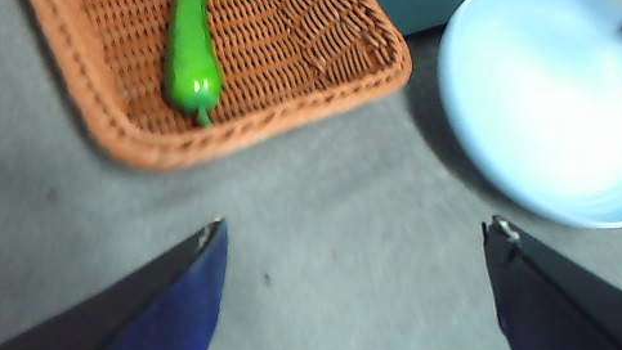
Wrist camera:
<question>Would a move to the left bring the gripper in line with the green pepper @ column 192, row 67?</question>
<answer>yes</answer>
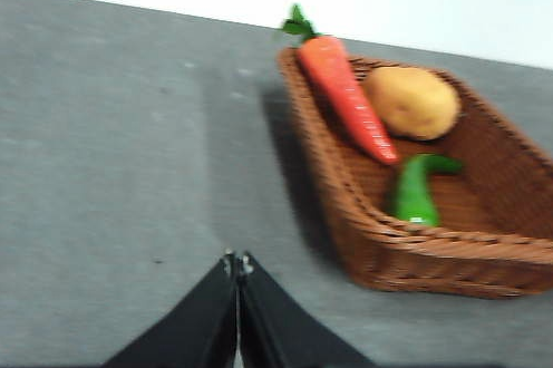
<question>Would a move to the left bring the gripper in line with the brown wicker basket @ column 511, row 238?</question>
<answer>no</answer>
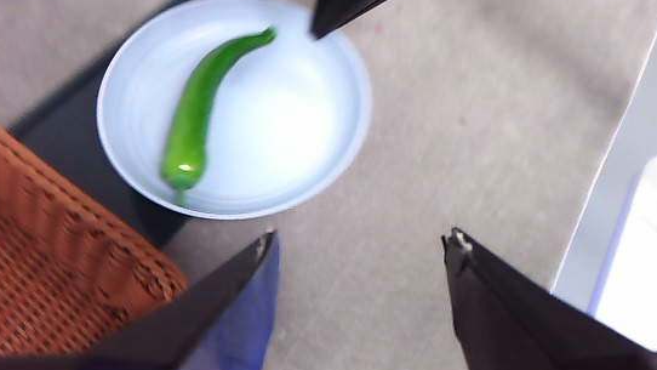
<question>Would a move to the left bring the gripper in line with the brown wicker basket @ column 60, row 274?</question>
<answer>yes</answer>
